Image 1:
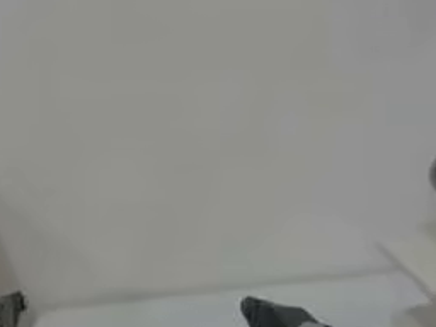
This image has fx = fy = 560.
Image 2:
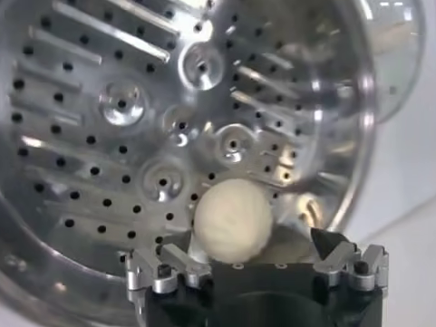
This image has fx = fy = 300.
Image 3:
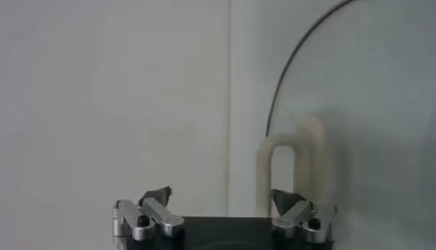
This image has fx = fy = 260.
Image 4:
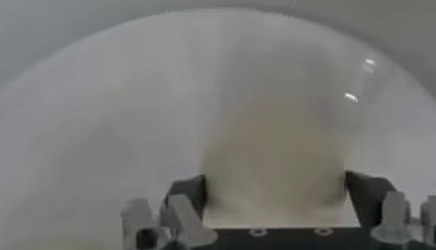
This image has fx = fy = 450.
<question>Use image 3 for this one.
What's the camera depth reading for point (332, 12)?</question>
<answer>223 millimeters</answer>
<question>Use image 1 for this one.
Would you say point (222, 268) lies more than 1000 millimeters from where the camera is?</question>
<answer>nope</answer>
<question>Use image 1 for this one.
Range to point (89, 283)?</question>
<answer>755 millimeters</answer>
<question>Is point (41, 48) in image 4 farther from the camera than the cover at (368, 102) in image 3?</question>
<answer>yep</answer>
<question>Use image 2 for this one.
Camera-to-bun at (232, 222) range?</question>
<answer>242 millimeters</answer>
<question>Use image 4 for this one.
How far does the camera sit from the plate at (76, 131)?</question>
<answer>221 millimeters</answer>
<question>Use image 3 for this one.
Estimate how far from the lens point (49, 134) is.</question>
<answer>508 millimeters</answer>
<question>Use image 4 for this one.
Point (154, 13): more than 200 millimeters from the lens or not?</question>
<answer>yep</answer>
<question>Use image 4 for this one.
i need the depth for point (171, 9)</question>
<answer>237 millimeters</answer>
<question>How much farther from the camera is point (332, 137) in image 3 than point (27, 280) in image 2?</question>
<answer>45 millimeters</answer>
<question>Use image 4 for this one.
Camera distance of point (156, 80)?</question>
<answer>220 millimeters</answer>
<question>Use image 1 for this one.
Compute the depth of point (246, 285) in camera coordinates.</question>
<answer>747 millimeters</answer>
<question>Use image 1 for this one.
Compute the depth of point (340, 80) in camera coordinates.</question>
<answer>705 millimeters</answer>
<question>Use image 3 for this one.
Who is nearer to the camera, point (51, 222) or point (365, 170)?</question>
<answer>point (365, 170)</answer>
